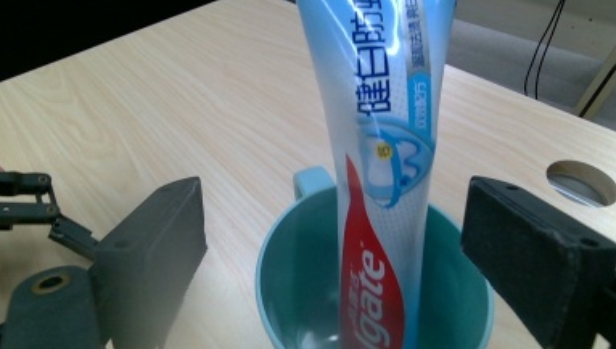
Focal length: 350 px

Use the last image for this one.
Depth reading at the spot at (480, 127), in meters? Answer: 0.335m
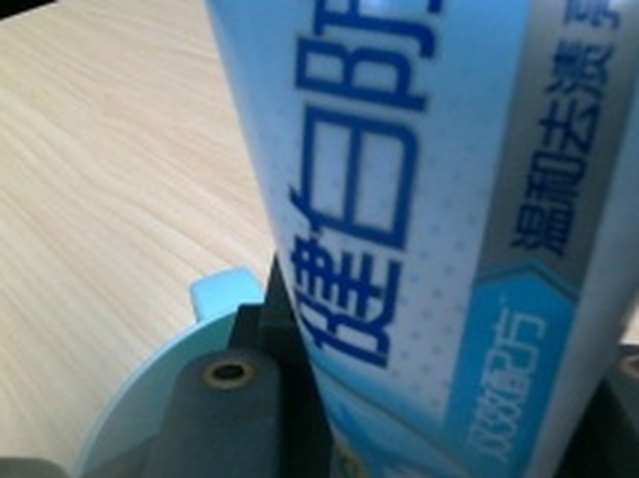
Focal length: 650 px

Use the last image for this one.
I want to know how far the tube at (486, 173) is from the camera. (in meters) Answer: 0.048m
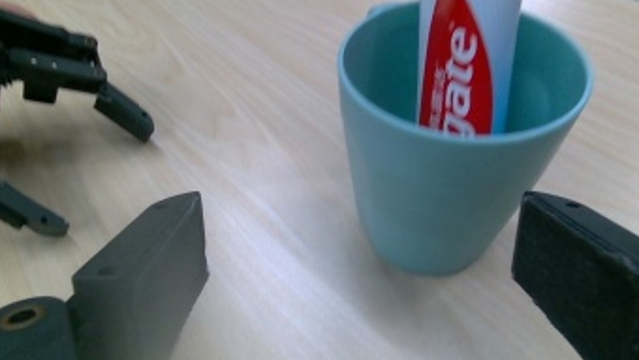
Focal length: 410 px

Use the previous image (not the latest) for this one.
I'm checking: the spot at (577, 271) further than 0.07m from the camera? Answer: nope
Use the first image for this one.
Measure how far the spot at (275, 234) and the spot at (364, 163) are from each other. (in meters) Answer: 0.052m
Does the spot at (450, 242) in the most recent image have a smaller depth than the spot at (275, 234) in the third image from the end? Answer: nope
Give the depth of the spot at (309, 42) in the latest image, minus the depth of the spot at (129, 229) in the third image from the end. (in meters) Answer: 0.277m
